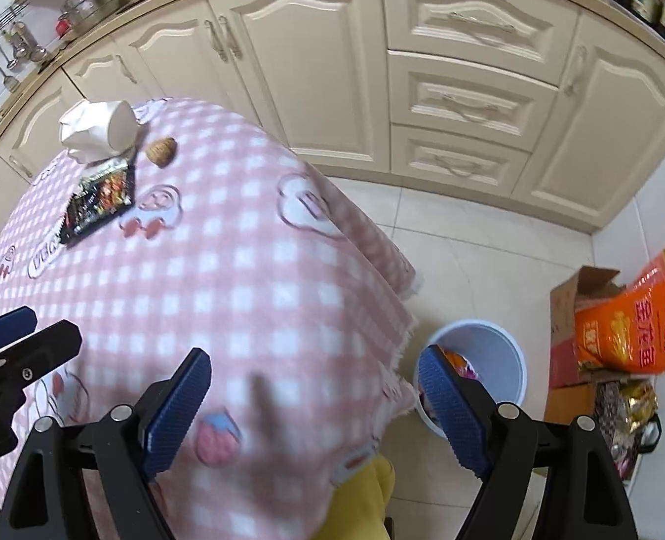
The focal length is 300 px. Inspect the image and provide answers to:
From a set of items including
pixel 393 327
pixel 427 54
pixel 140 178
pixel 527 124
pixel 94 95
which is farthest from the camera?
pixel 94 95

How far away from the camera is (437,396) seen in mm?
97

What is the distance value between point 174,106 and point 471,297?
86.7 centimetres

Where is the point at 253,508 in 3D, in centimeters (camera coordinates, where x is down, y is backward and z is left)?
(11.5, -11.0, 3.6)

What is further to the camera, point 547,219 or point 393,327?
point 547,219

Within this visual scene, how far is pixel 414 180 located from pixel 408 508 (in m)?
1.008

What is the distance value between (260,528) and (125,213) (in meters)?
0.236

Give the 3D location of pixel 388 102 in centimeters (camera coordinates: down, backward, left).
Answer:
(-42.3, -68.2, -14.6)

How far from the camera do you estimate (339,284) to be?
0.531 ft

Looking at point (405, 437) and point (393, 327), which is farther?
point (405, 437)

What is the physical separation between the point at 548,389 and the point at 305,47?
44.80 inches

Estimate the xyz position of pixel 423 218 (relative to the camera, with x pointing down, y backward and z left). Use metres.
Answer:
(-0.167, -0.964, -0.301)

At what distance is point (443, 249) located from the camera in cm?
91.7

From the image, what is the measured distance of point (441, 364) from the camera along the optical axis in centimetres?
9.9

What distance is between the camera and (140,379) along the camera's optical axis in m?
0.144

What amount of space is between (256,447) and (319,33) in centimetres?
74.3

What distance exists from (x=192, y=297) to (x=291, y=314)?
0.200ft

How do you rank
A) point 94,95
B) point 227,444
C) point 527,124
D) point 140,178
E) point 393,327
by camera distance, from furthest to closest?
1. point 94,95
2. point 527,124
3. point 393,327
4. point 140,178
5. point 227,444

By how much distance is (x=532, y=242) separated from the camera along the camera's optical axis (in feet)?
2.870

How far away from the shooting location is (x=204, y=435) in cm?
12.8

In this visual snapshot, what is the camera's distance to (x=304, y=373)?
0.137 metres

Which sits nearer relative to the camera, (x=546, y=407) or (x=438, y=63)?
(x=438, y=63)

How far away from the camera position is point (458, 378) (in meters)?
0.090
